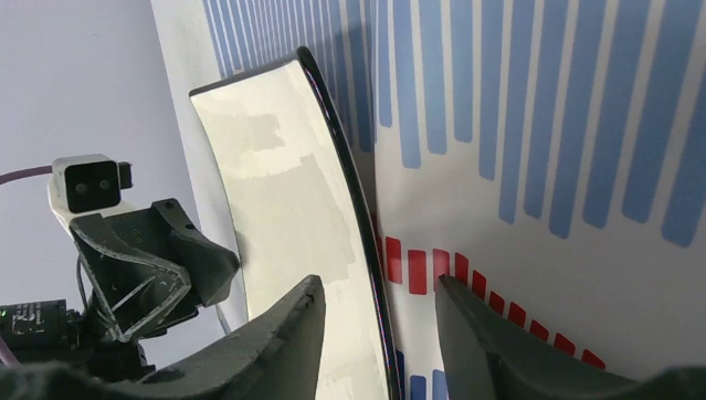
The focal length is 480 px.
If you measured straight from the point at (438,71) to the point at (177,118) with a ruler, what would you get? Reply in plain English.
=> As the crow flies, the point at (438,71) to the point at (177,118) is 60.6 cm.
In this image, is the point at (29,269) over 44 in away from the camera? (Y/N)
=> N
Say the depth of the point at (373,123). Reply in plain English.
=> The estimated depth of the point at (373,123) from the camera is 16.1 cm.
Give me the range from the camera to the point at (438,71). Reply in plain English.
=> In camera coordinates, the point at (438,71) has a depth of 12.6 cm.
